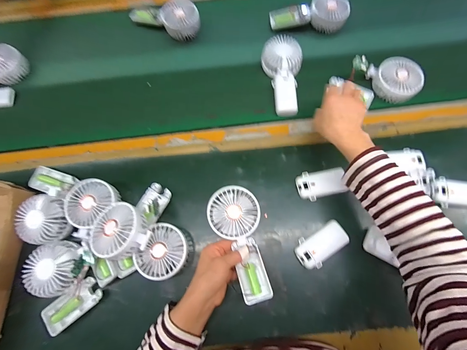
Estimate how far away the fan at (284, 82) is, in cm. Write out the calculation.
Edges: (286, 34), (278, 116)
True size ≈ 17.8 cm
Size in pixels = sqrt((286 - 278)^2 + (116 - 34)^2) = 82 px
Focal length ≈ 230 px
Depth = focal length * true size / size in pixels = 230 * 17.8 / 82 = 49.9 cm
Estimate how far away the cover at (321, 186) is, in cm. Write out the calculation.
Edges: (295, 183), (344, 174)
True size ≈ 9.4 cm
Size in pixels = sqrt((344 - 295)^2 + (183 - 174)^2) = 50 px
Depth = focal length * true size / size in pixels = 230 * 9.4 / 50 = 43.2 cm
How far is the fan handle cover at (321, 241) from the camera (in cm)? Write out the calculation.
Edges: (299, 261), (343, 229)
True size ≈ 9.7 cm
Size in pixels = sqrt((343 - 299)^2 + (261 - 229)^2) = 54 px
Depth = focal length * true size / size in pixels = 230 * 9.7 / 54 = 41.3 cm
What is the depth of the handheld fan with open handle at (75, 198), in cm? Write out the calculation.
Edges: (37, 167), (95, 220)
True size ≈ 14.7 cm
Size in pixels = sqrt((95 - 37)^2 + (220 - 167)^2) = 79 px
Depth = focal length * true size / size in pixels = 230 * 14.7 / 79 = 42.8 cm
